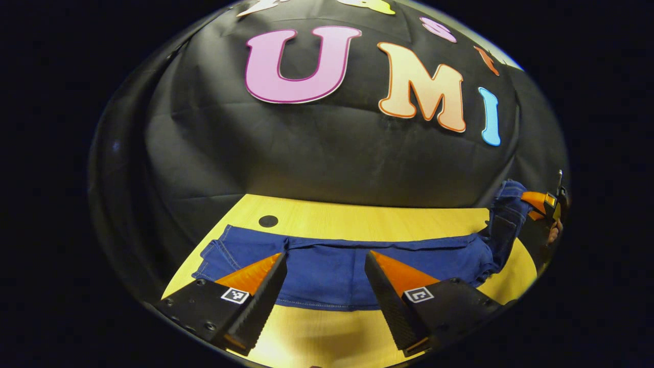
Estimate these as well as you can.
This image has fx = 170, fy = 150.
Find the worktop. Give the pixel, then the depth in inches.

[357, 220], 18.5 in

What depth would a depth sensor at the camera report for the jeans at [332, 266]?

11.7 in

